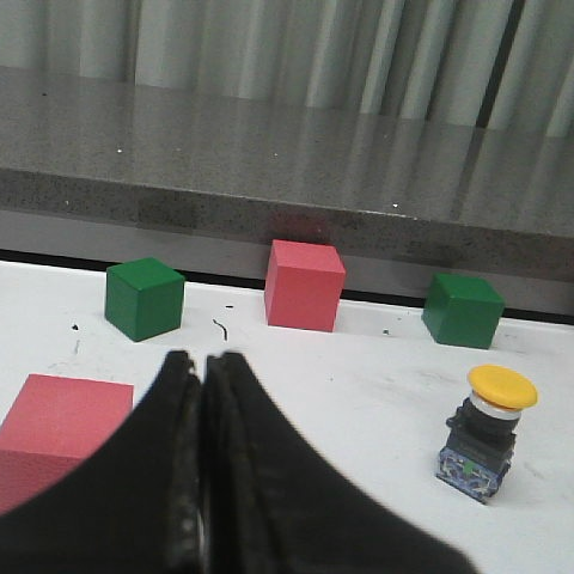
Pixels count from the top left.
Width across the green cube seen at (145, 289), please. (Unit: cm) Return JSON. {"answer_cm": 6.4}
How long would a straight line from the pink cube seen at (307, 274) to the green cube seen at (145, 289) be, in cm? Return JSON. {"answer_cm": 14.2}
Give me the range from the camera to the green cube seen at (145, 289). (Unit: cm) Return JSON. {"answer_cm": 46.1}
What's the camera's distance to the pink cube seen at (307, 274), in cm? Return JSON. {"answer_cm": 50.4}
